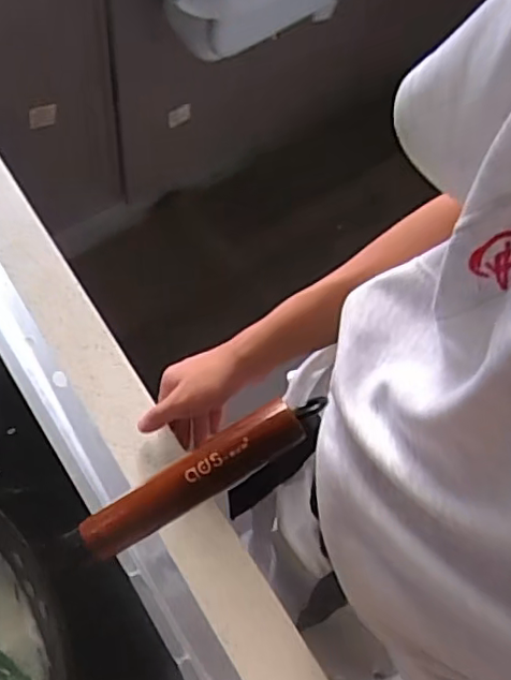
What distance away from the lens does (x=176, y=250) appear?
69.97 inches

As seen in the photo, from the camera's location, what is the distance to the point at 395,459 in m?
0.391

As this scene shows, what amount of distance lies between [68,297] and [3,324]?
7.1cm

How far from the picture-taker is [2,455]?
56.1 centimetres

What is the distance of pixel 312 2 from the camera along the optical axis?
115.7cm

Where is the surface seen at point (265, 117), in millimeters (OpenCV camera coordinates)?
(5, -508, 1642)

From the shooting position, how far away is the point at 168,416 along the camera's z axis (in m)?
0.563

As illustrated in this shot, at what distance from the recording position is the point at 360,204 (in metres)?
1.876

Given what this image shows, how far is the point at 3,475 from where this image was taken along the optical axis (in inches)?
21.82

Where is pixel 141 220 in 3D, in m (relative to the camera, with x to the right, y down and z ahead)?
(-0.304, -0.291, 1.678)

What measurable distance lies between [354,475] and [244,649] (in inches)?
8.46

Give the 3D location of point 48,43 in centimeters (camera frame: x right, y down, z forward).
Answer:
(-34.5, -47.2, 108.7)

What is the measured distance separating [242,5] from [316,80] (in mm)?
679

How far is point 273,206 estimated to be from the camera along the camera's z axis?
1.827 meters

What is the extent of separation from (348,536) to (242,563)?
6.21 inches

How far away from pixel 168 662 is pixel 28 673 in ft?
0.488

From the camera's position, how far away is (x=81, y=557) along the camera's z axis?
1.238 ft
